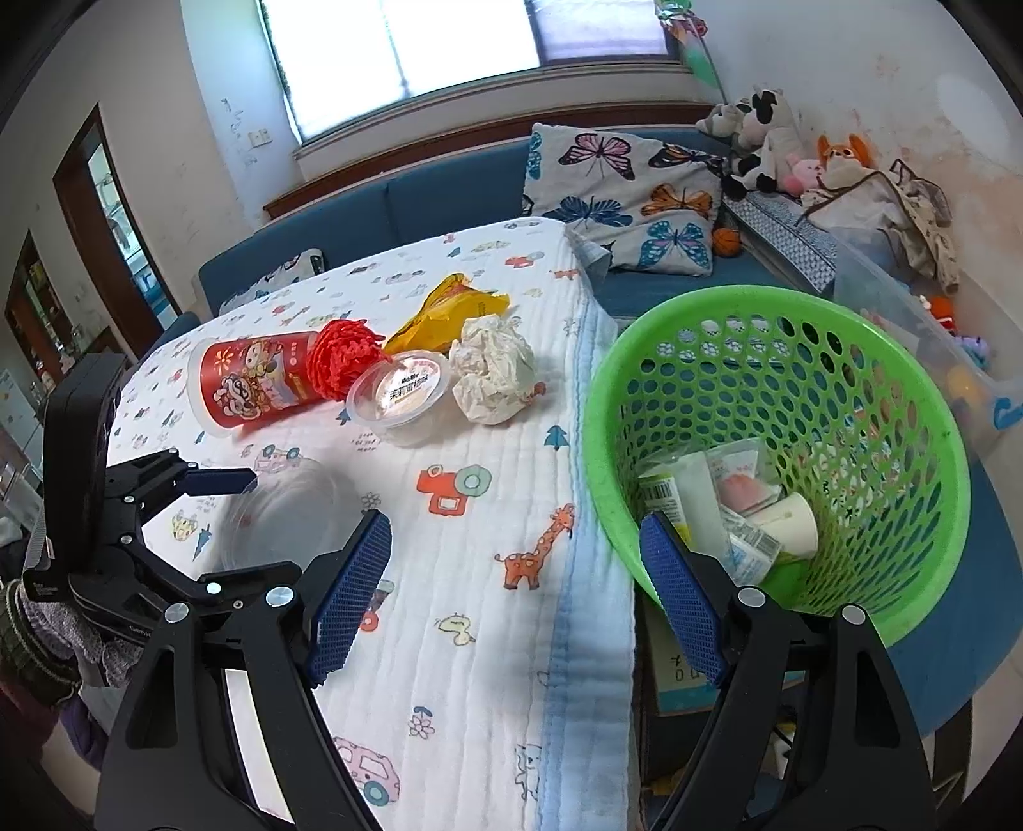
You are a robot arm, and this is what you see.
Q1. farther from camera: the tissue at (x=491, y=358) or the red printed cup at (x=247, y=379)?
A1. the red printed cup

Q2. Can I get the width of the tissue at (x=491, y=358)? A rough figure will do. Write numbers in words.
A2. forty-six millimetres

